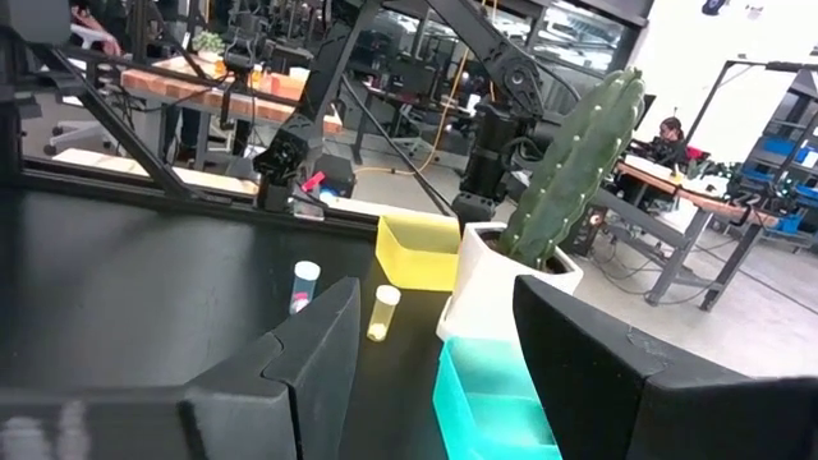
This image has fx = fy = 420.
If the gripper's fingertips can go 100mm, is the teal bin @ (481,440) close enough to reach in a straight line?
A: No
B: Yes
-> A
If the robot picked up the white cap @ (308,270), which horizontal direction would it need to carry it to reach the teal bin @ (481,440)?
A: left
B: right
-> B
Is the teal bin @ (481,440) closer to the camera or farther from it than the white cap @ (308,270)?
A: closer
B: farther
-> A
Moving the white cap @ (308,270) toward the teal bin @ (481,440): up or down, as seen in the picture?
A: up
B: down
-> B
